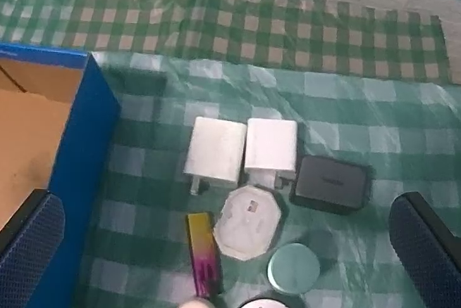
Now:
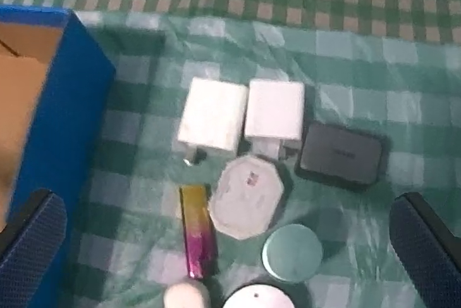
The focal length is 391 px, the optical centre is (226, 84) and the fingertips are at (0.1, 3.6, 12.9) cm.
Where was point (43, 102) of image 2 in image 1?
[65, 140]
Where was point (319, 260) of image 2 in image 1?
[316, 274]
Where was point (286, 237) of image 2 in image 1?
[287, 254]
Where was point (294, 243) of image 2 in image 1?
[293, 258]
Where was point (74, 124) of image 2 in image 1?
[87, 158]
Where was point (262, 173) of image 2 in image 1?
[261, 201]
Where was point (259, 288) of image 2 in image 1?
[263, 302]
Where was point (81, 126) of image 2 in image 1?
[92, 159]
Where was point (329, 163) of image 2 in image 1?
[320, 190]
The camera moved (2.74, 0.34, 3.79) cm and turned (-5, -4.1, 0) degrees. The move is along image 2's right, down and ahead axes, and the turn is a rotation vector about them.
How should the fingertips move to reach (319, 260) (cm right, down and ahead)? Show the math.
Same point in image 1: (316, 274)
Lens distortion: too large to triangulate
Depth by eye ~ 24.3 cm
Right of the camera ~ 6.4 cm
Down from the camera ~ 12.0 cm
From the fingertips = (right, down, depth) - fingertips = (6.4, 12.0, 24.3) - (0.1, 3.6, 12.9) = (6.3, 8.4, 11.4) cm
Between the fingers? no
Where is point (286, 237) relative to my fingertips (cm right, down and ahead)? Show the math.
Same point in image 1: (287, 254)
Lens distortion: too large to triangulate
Depth by eye ~ 25.0 cm
Right of the camera ~ 4.1 cm
Down from the camera ~ 10.4 cm
From the fingertips = (right, down, depth) - fingertips = (4.1, 10.4, 25.0) - (0.1, 3.6, 12.9) = (4.0, 6.8, 12.1) cm
Between the fingers? no
